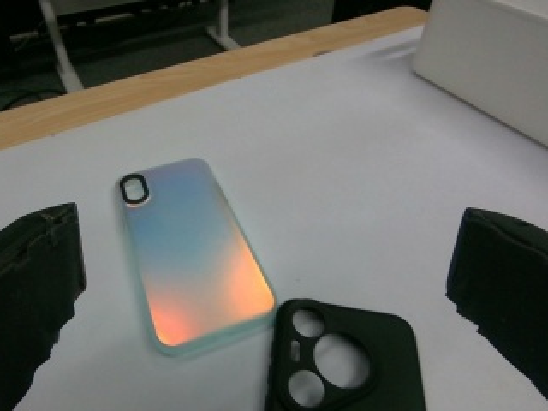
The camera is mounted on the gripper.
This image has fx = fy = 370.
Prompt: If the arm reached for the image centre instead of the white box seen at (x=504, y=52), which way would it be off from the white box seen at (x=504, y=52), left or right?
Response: Left.

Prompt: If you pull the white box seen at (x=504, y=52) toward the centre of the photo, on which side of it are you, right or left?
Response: Left.

